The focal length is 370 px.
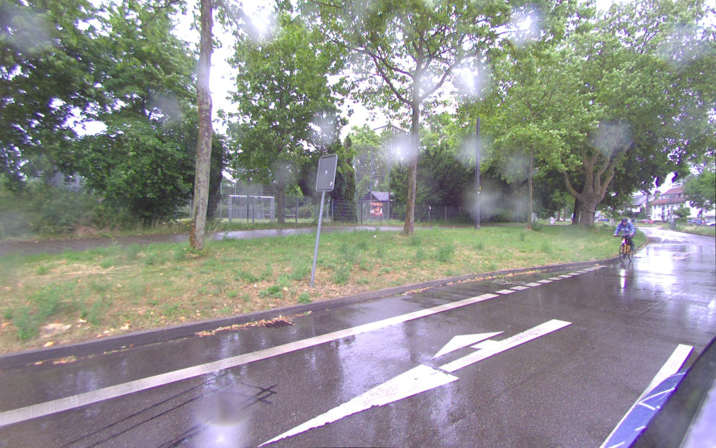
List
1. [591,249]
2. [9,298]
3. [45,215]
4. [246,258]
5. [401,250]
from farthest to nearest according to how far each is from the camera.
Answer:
[591,249] → [45,215] → [401,250] → [246,258] → [9,298]

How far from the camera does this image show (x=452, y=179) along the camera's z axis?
29.8m

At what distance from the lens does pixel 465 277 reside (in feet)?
30.7

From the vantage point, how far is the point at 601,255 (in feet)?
44.5

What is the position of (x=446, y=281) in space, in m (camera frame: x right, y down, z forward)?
(2.24, 1.43, 8.90)

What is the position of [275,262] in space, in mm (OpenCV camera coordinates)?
(-1771, 929, 8421)

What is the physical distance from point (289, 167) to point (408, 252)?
10.8 meters

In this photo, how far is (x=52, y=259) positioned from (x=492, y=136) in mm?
22920

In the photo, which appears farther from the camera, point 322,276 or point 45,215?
point 45,215

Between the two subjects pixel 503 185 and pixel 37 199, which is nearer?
pixel 37 199

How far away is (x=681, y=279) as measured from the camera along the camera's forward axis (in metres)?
9.43

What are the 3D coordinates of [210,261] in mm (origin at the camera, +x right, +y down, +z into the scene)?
(-3008, 844, 7787)

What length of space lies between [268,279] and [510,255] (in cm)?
818

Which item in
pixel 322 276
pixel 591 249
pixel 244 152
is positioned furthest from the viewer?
pixel 244 152

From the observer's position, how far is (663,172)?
106 feet

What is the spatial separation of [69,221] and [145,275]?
7805mm

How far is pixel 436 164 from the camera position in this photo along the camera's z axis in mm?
29362

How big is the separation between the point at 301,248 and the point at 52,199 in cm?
897

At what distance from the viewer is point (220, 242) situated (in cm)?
1030

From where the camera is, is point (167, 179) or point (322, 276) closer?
point (322, 276)

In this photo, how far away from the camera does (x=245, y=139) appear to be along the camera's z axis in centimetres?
2082

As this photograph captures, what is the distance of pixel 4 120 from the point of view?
1327cm

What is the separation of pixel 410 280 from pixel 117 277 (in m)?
5.72
